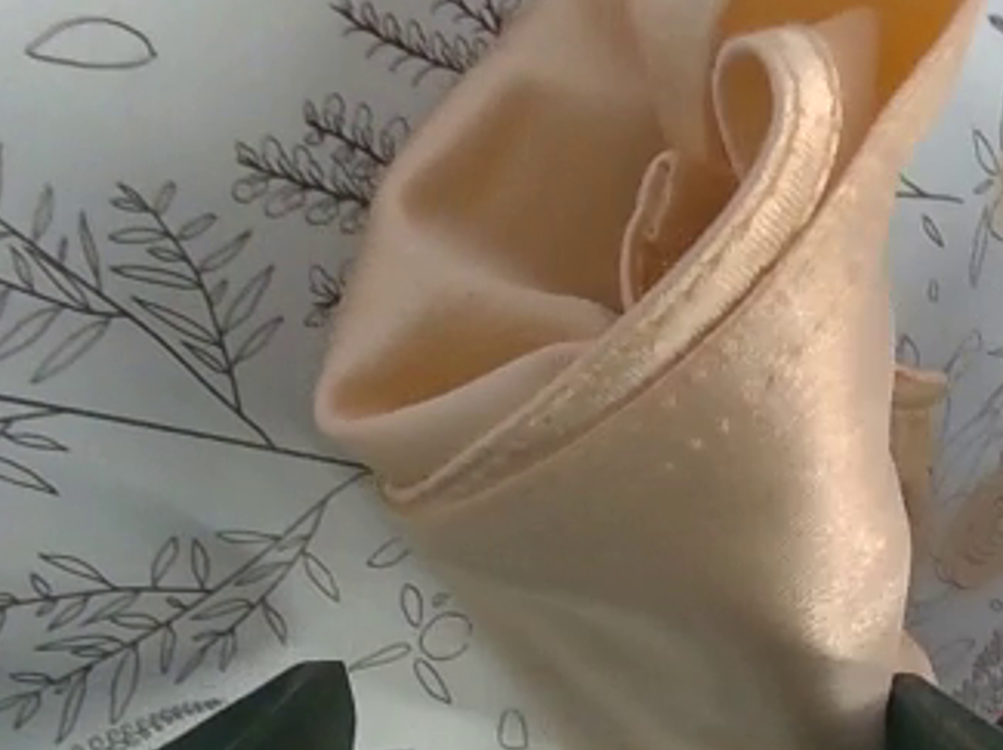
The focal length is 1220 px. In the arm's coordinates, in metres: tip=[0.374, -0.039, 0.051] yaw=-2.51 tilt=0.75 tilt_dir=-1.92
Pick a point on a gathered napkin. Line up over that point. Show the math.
Gathered napkin: pixel (612, 381)
Going straight down, the gripper lands at: (606, 694)
Error right in the picture ≈ -0.015 m
Error up in the picture ≈ 0.049 m
Picture right, in the arm's axes = (cos(yaw), sin(yaw)) = (cos(-2.51), sin(-2.51)) = (-0.807, -0.590)
Picture up, in the arm's axes = (-sin(yaw), cos(yaw)) = (0.590, -0.807)
Move = error right × picture right + error up × picture up = -0.015 × (-0.807, -0.590) + 0.049 × (0.590, -0.807) = (0.041, -0.031) m
Target = tip + move = (0.374, -0.039) + (0.041, -0.031) = (0.415, -0.070) m
Distance to move = √(0.041² + (-0.031)²) = 0.051 m
Lined up before moving (within 0.02 m)? 0.051 ≥ 0.02, so no
